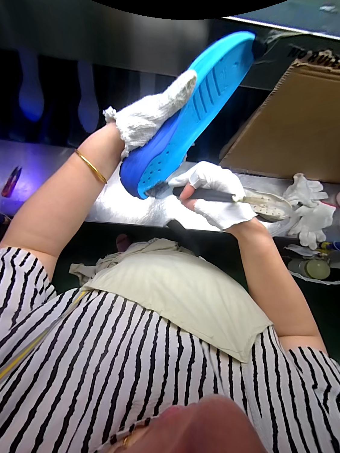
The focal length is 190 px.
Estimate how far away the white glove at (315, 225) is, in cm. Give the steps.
Edges: (319, 201), (304, 246)
Physical size ≈ 16.5 cm
Size in the image = √((319 - 304)² + (246 - 201)²) = 47 px
Depth = focal length · physical size / size in the image = 190 · 16.5 / 47 = 66.7 cm
